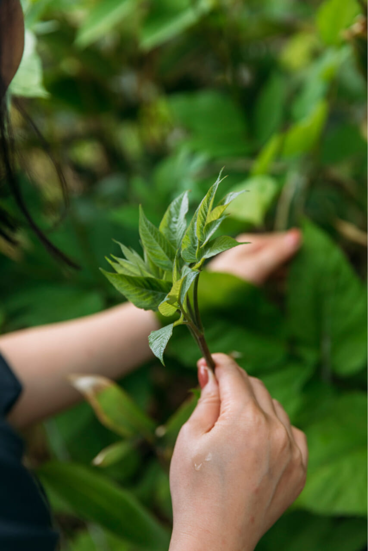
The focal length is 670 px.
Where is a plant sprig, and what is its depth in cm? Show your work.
Position in the image: (173, 266)
Opposite edges: (154, 354), (222, 170)
Size in the image = √((222 - 154)² + (354 - 170)²) = 196 px
Physical size ≈ 13.3 cm
Depth = focal length · physical size / size in the image = 670 · 13.3 / 196 = 45.5 cm
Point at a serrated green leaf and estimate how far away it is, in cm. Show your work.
Position in the image: (206, 209)
Opposite edges: (199, 245), (221, 168)
Size in the image = √((221 - 199)² + (245 - 168)²) = 80 px
Physical size ≈ 5.1 cm
Depth = focal length · physical size / size in the image = 670 · 5.1 / 80 = 42.7 cm
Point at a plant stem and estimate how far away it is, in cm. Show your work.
Position in the image: (198, 326)
Opposite edges: (196, 278), (212, 369)
Size in the image = √((212 - 196)² + (369 - 278)²) = 92 px
Physical size ≈ 6.6 cm
Depth = focal length · physical size / size in the image = 670 · 6.6 / 92 = 48.1 cm
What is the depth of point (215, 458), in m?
0.488
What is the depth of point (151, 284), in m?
0.460
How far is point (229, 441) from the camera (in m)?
0.491
